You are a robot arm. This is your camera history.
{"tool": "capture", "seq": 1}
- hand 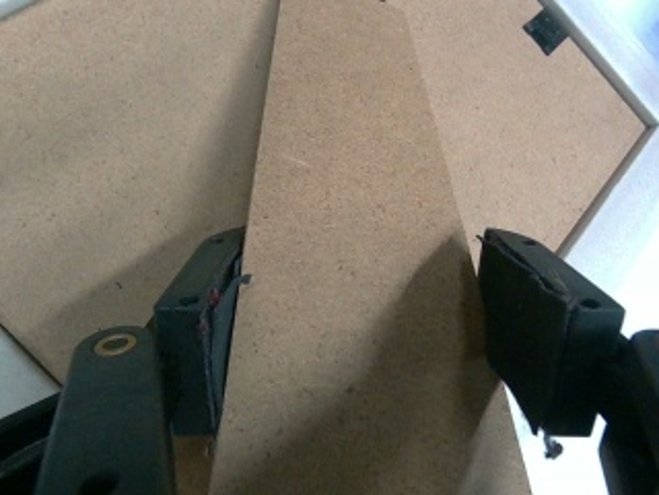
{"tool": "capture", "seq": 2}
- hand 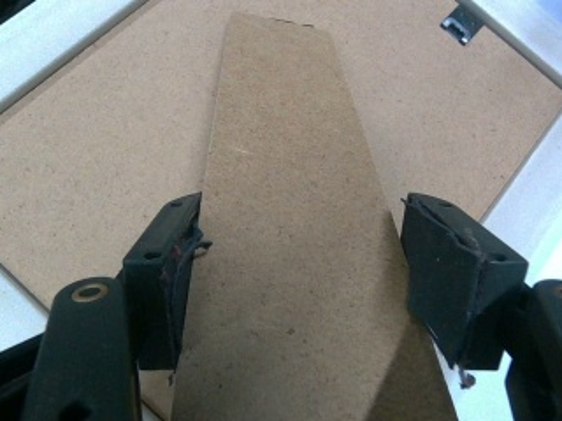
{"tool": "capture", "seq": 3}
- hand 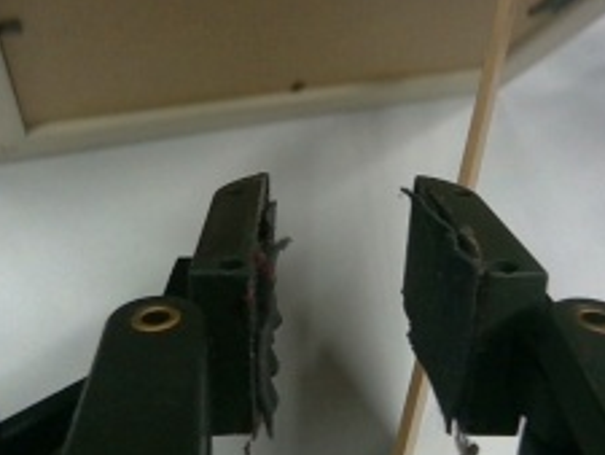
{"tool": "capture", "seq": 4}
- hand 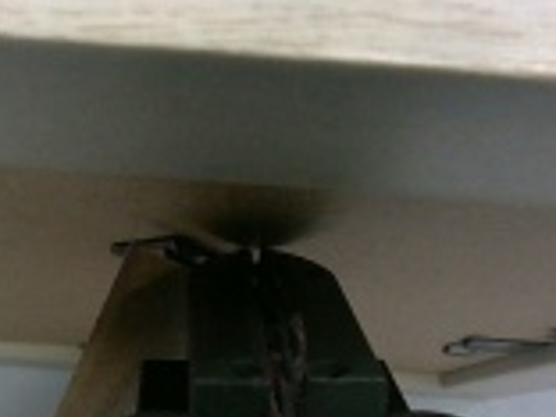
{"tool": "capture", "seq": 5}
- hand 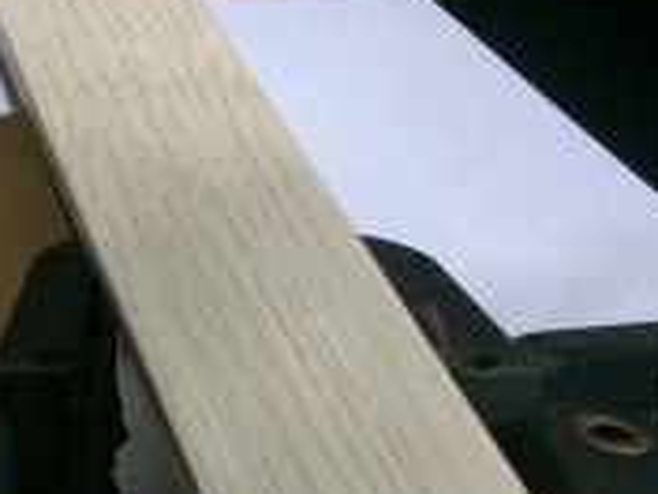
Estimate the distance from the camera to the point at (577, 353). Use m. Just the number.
0.215
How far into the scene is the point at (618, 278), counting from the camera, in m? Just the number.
0.425
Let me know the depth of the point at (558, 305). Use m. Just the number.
0.393
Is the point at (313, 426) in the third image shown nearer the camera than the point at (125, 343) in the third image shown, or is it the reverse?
point at (125, 343) in the third image shown
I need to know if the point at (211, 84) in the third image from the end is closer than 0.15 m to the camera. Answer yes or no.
No.
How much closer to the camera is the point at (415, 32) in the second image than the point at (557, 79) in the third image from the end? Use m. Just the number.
0.115
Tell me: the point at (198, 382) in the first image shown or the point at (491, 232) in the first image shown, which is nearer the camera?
point at (198, 382) in the first image shown
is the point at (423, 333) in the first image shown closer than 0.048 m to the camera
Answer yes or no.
No.
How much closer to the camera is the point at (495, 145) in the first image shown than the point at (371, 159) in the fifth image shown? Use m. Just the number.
0.237
